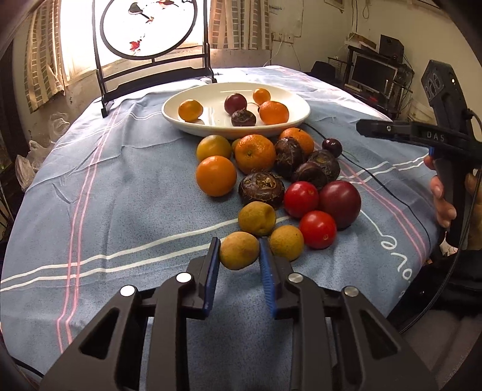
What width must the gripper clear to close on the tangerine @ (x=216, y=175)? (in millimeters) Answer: ~36mm
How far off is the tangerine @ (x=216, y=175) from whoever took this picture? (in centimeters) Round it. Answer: ~16cm
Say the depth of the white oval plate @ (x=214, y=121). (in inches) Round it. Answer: ~11in
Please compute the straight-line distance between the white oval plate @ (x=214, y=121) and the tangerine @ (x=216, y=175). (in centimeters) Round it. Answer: ~16cm
